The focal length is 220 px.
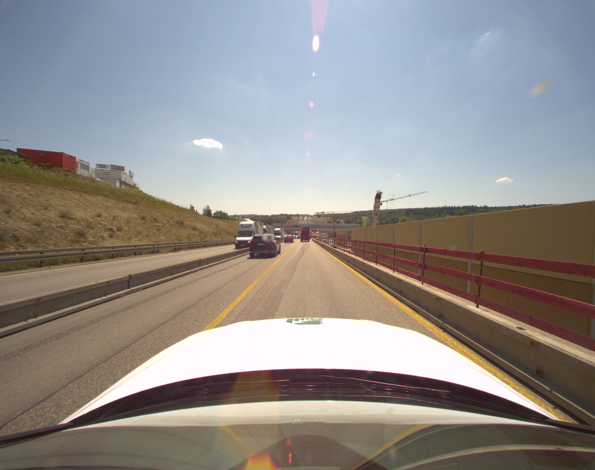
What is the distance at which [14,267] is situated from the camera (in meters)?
9.87

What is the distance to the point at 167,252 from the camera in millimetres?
21392

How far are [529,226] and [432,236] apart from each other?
21.5ft

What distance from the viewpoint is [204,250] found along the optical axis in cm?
2436

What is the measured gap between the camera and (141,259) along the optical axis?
14.8 m

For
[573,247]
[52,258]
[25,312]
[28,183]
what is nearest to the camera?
[25,312]

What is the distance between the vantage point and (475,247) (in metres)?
11.2

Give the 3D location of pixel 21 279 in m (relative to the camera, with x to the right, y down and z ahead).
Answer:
(-10.18, 1.65, 8.09)

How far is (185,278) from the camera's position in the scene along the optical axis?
7988 mm

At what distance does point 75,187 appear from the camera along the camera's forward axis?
1005 inches

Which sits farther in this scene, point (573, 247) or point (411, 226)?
point (411, 226)

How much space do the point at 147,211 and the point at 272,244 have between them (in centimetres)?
2859

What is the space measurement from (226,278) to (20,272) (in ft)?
32.1

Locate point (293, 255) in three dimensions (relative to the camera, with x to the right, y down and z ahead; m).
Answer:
(-0.61, 1.60, 16.75)

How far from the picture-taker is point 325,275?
809cm

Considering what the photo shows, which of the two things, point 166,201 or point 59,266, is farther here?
point 166,201

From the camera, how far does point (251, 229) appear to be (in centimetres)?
2683

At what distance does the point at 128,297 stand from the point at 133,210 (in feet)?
103

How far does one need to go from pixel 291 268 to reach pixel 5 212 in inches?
818

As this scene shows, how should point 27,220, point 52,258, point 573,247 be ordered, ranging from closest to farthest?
point 573,247 < point 52,258 < point 27,220

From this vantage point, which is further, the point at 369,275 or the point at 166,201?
the point at 166,201

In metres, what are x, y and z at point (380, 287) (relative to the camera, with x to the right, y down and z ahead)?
(2.25, 1.52, 6.31)

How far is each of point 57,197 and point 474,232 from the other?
33.9 m
